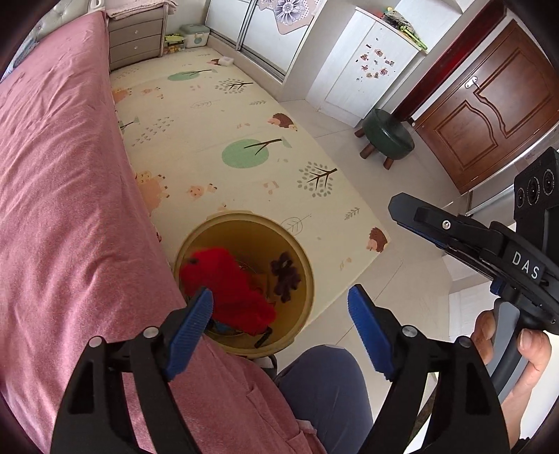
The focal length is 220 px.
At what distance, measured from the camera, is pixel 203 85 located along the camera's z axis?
0.944m

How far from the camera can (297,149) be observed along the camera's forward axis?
3.130 ft

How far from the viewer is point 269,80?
3.362 ft

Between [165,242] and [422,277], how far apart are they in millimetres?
1232

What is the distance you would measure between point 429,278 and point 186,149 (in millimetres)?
1405

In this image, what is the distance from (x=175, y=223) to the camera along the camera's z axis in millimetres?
646

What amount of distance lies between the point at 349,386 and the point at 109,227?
1.059 feet

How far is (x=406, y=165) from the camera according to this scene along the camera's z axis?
1.343 metres

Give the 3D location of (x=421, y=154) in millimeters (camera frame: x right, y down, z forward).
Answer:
(1308, -737, 1576)

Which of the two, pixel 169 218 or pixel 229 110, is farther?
pixel 229 110

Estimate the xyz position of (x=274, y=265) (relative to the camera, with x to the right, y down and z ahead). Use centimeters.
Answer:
(-1.5, 8.0, 54.5)

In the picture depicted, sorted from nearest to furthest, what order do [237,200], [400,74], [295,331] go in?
[295,331], [237,200], [400,74]

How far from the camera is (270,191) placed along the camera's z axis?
81.4cm

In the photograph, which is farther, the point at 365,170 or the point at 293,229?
the point at 365,170

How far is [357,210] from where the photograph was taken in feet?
3.076

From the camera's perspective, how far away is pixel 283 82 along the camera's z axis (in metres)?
0.976

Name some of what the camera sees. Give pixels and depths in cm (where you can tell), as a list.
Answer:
- pink bed [59, 196]
- dark maroon scrap [285, 276]: 51.7 cm
- yellow bin [297, 249]: 46.4 cm
- play mat [210, 115]: 86.7 cm
- red cloth [231, 290]

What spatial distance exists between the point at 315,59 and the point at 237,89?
472 mm
